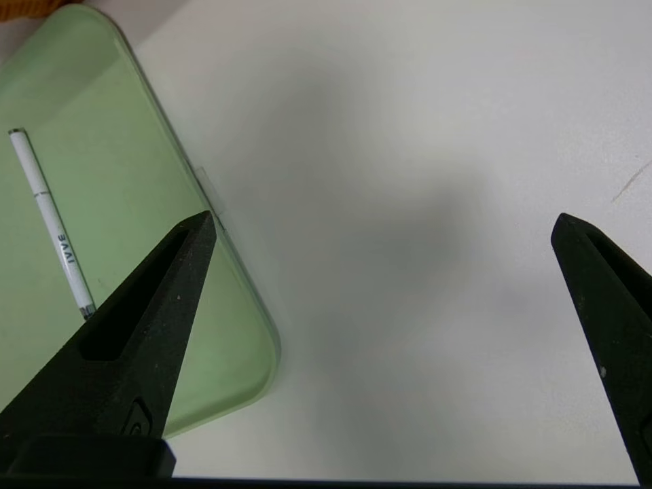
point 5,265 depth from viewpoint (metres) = 0.34
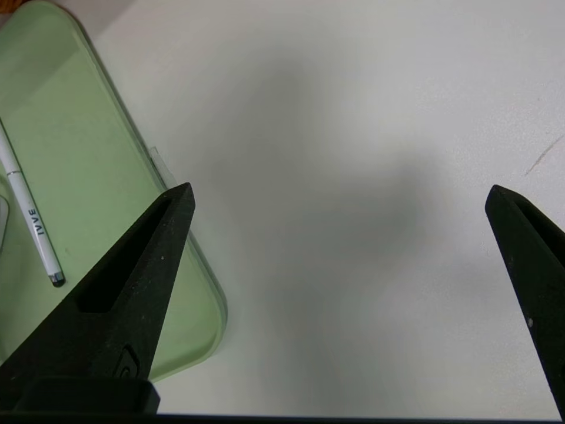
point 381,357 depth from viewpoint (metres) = 0.22
